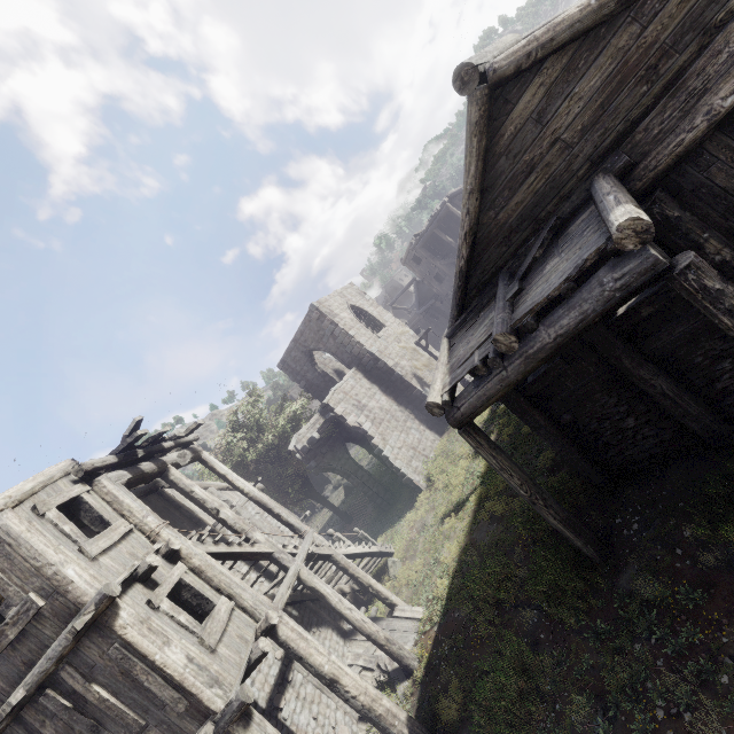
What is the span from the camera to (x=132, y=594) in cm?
684

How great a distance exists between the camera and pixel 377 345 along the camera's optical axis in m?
23.6

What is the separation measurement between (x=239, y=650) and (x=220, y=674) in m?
0.72

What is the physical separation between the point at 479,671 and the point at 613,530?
434 centimetres

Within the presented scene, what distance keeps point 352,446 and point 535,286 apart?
41.8m

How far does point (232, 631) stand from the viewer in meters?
7.55

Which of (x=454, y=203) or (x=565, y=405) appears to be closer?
(x=565, y=405)

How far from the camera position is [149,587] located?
7211 mm

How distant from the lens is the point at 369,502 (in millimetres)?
24453

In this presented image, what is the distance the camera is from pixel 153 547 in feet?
26.3

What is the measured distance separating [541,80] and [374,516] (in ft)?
68.8

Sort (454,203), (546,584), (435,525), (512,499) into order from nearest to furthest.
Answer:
(546,584)
(512,499)
(435,525)
(454,203)

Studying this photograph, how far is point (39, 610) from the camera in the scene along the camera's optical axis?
629 cm

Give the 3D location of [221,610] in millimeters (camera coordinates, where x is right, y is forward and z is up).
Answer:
(-3061, 7742, -5141)

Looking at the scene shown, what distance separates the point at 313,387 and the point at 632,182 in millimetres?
21763

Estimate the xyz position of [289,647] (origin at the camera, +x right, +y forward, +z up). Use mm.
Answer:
(-1722, 8164, -6238)

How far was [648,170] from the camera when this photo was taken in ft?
18.9

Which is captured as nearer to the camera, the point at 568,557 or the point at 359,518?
the point at 568,557

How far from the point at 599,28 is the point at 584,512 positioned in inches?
371

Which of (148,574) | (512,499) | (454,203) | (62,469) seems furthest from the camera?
(454,203)

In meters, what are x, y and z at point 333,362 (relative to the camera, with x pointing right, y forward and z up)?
(-2.70, 29.27, 0.32)

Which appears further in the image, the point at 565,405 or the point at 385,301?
the point at 385,301

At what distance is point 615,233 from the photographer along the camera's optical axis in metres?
4.61
